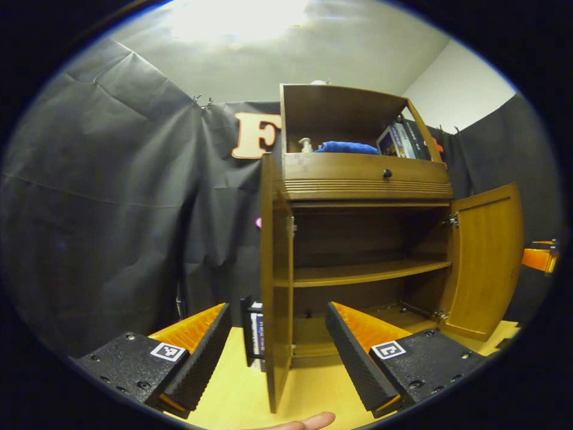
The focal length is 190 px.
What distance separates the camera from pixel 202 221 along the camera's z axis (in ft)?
2.318

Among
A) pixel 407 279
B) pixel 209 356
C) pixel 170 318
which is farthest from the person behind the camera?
pixel 407 279

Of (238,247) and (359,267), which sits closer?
(359,267)

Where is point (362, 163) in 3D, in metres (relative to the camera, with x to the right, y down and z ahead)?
(0.207, -0.156, 0.471)

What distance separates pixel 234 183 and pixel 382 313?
3.160 feet

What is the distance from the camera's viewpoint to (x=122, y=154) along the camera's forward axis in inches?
16.30

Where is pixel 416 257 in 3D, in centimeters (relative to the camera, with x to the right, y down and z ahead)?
(53.9, 19.6, 63.8)

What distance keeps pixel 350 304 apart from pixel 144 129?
1.192m

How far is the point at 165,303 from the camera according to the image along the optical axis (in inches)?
19.92

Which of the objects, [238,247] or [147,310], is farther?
[238,247]

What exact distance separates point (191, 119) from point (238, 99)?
0.625 meters

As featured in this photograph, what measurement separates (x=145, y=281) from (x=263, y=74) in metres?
1.641

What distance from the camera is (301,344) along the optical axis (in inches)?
19.69

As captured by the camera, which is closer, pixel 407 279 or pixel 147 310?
pixel 147 310

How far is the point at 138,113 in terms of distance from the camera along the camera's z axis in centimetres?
44.3

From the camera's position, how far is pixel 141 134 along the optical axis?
0.480 metres

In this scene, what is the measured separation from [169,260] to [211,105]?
969 millimetres

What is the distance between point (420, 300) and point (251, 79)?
1868 millimetres

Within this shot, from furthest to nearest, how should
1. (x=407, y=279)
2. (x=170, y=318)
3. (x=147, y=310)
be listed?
1. (x=407, y=279)
2. (x=170, y=318)
3. (x=147, y=310)

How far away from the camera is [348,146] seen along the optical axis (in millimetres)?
511

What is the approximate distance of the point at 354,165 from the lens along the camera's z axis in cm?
47.0

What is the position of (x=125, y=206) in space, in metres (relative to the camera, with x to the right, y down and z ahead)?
(-0.488, -0.032, 0.425)

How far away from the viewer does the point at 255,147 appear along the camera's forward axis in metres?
0.868
